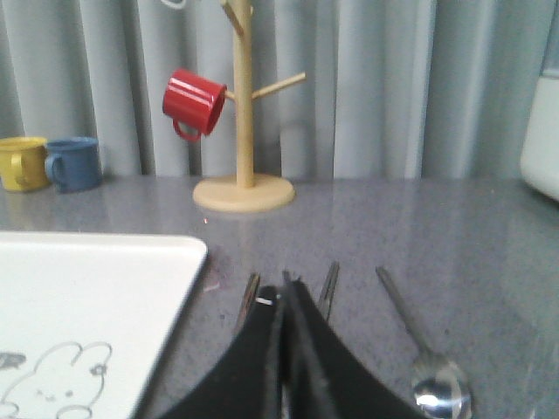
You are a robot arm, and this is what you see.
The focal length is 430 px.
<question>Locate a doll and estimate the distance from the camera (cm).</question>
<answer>I can't see the doll here.</answer>
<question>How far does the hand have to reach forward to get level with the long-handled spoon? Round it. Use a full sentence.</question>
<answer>To be level with the long-handled spoon, the gripper must still advance 18cm.</answer>
